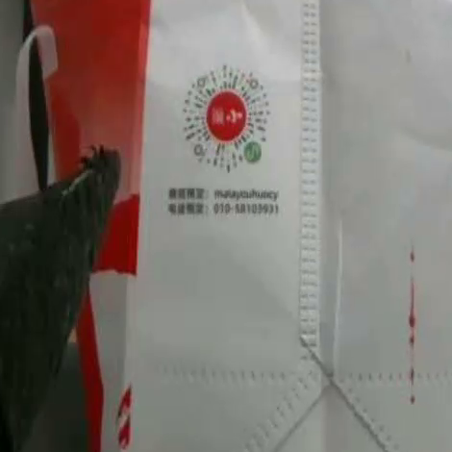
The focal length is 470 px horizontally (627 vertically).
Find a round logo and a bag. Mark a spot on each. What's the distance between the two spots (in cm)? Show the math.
Round logo: pixel (227, 113), depth ≈ 25.2 cm
Bag: pixel (297, 82), depth ≈ 25.8 cm
Gap in the image plane ≈ 4.1 cm
Depth gap = 25.8 − 25.2 = 0.6 cm
Total distance = √(gap in the image plane² + depth gap²) = √(4.1² + 0.6²) = 4.1 cm
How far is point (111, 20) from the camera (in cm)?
27.7
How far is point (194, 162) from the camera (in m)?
0.25
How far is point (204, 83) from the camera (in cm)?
25.5
